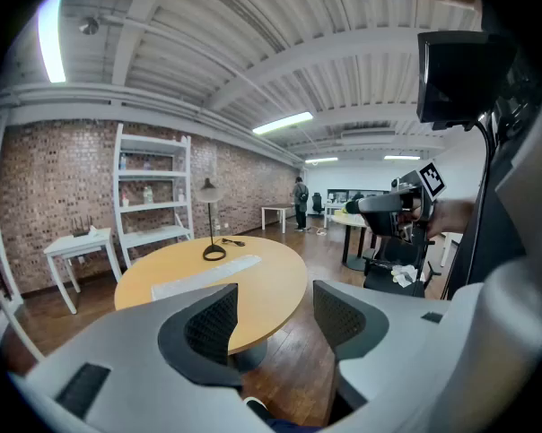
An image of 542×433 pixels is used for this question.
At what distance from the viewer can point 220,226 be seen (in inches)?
121.12

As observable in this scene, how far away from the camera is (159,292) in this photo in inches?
16.32

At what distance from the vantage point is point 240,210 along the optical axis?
11.826ft

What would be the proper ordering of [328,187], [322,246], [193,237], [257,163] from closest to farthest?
1. [193,237]
2. [322,246]
3. [257,163]
4. [328,187]

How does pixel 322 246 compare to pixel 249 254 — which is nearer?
pixel 249 254

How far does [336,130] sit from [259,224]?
12.179ft

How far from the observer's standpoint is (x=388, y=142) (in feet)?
9.090

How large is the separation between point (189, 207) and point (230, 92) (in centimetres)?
193.9

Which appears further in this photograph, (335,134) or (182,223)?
(335,134)

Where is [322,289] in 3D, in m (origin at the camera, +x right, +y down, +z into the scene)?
(0.042, 0.060, 0.099)

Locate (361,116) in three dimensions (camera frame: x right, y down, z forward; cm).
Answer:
(185.6, -207.0, 210.4)

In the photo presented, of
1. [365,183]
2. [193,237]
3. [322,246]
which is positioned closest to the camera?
[193,237]

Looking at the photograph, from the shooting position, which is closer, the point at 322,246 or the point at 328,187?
the point at 322,246

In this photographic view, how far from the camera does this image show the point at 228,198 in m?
3.240

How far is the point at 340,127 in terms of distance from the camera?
125.34 inches

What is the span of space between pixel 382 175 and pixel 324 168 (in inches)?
96.29

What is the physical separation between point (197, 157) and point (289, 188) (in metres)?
4.029

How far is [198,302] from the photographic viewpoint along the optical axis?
2.88 inches

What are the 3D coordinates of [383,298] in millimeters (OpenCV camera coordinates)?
(71, 53, 64)

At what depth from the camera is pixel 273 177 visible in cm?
476.9

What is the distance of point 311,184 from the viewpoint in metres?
5.999

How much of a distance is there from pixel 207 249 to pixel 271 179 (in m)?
4.143

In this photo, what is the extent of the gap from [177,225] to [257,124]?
3190mm
